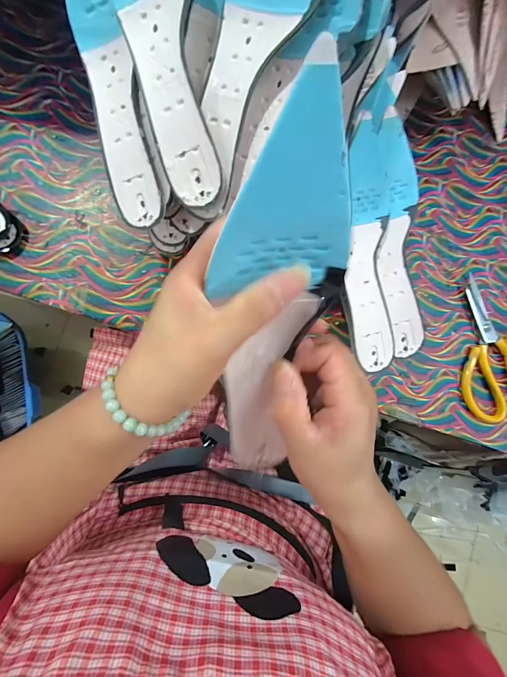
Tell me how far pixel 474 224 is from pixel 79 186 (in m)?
0.524

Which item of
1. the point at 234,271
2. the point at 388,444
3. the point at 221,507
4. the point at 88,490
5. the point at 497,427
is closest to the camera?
the point at 234,271

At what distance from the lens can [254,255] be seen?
0.162 metres

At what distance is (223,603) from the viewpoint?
0.212 meters

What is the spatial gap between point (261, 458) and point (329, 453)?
3.34 inches

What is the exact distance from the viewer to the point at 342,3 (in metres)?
0.213

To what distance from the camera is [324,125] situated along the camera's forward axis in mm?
120

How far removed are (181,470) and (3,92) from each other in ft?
1.683

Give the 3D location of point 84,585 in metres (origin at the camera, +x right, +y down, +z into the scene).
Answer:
(-0.112, 0.163, 0.202)

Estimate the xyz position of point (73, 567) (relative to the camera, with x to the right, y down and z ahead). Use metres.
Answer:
(-0.133, 0.169, 0.226)

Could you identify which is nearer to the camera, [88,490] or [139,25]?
[88,490]

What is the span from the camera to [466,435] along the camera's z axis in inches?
15.73

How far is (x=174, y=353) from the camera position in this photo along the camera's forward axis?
0.531 ft

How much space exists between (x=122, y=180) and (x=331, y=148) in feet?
0.762

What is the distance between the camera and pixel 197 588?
21.8 cm

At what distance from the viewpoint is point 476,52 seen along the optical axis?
35.3cm

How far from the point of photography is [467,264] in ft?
1.387

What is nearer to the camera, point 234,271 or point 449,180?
point 234,271

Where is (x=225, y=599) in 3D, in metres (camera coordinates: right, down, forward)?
(-0.019, 0.184, 0.215)

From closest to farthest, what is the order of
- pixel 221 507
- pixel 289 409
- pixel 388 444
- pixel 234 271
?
pixel 234 271 < pixel 289 409 < pixel 221 507 < pixel 388 444

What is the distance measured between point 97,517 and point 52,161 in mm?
418

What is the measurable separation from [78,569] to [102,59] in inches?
16.49

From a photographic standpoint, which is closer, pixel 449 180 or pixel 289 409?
pixel 289 409
